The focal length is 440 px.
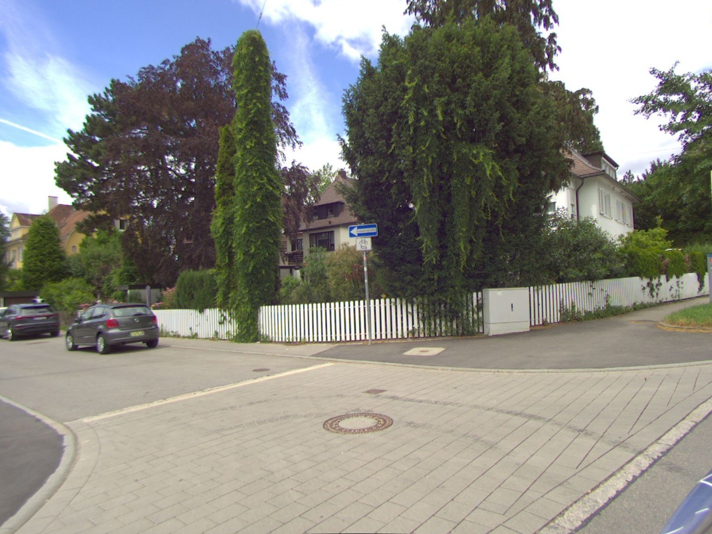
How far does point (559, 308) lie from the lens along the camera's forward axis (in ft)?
39.6

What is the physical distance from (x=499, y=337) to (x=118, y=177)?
26622 millimetres

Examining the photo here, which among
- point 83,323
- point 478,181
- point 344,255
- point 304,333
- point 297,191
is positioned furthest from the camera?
point 297,191

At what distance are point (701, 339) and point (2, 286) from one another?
5318 centimetres

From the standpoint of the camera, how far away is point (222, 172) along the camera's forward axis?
46.7ft

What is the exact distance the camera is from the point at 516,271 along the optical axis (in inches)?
458

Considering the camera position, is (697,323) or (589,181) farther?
(589,181)

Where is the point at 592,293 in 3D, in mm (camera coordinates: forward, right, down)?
(13064, 7008, 739)

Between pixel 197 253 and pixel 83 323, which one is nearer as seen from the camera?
pixel 83 323

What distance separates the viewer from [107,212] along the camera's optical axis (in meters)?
35.4

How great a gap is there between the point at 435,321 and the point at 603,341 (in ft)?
12.4

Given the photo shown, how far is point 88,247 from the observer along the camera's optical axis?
45704 mm

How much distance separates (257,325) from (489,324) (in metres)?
6.76

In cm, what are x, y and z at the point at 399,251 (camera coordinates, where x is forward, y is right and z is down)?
(1130, 113, -39)

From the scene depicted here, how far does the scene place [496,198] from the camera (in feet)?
36.1

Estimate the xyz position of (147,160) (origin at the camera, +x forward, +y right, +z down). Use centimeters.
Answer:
(2701, -1275, -624)

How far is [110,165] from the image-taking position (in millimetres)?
29963

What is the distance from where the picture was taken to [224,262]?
46.5 ft

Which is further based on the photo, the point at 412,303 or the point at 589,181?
the point at 589,181

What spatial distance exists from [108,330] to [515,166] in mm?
12029

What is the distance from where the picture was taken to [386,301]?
1150 cm

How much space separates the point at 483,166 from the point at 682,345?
508 cm

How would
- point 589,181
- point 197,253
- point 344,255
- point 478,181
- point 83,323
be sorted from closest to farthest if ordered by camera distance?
1. point 478,181
2. point 83,323
3. point 344,255
4. point 589,181
5. point 197,253
